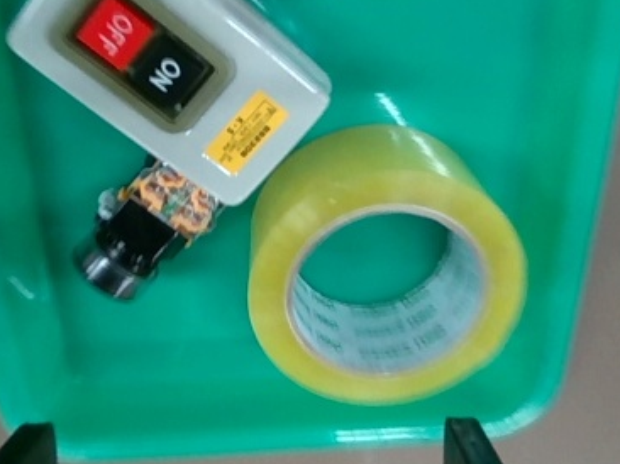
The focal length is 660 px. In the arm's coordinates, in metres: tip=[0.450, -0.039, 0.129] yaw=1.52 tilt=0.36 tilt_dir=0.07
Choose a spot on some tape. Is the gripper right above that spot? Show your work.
Tape: at (388, 268)
Spot straight below the gripper: (255, 230)
Error right in the picture ≈ 0.061 m
Error up in the picture ≈ -0.045 m
Picture right, in the arm's axes = (cos(yaw), sin(yaw)) = (cos(1.52), sin(1.52)) = (0.051, 0.999)
Picture up, in the arm's axes = (-sin(yaw), cos(yaw)) = (-0.999, 0.051)
Move = error right × picture right + error up × picture up = 0.061 × (0.051, 0.999) + (-0.045) × (-0.999, 0.051) = (0.048, 0.059) m
Goal = tip + move = (0.450, -0.039) + (0.048, 0.059) = (0.498, 0.020) m
Length of the move = √(0.048² + 0.059²) = 0.076 m
Lined up (within 0.02 m)? 0.076 ≥ 0.02, so no
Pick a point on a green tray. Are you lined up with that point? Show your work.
Green tray: at (593, 110)
Spot straight below the gripper: (255, 230)
Error right in the picture ≈ 0.134 m
Error up in the picture ≈ 0.041 m
Picture right, in the arm's axes = (cos(yaw), sin(yaw)) = (cos(1.52), sin(1.52)) = (0.051, 0.999)
Picture up, in the arm's axes = (-sin(yaw), cos(yaw)) = (-0.999, 0.051)
Move = error right × picture right + error up × picture up = 0.134 × (0.051, 0.999) + 0.041 × (-0.999, 0.051) = (-0.034, 0.136) m
Goal = tip + move = (0.450, -0.039) + (-0.034, 0.136) = (0.416, 0.097) m
Length of the move = √((-0.034)² + 0.136²) = 0.140 m
Lined up (within 0.02 m)? 0.140 ≥ 0.02, so no
